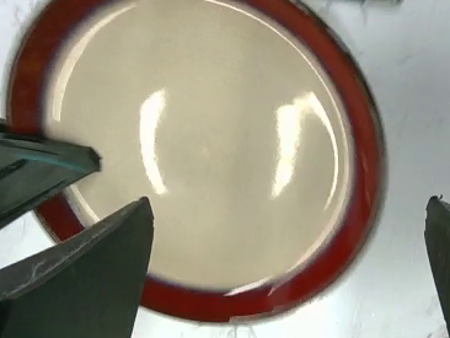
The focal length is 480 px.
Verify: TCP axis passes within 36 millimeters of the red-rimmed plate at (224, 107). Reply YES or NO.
NO
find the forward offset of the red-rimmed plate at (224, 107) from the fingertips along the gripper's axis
Approximately 0.10 meters.
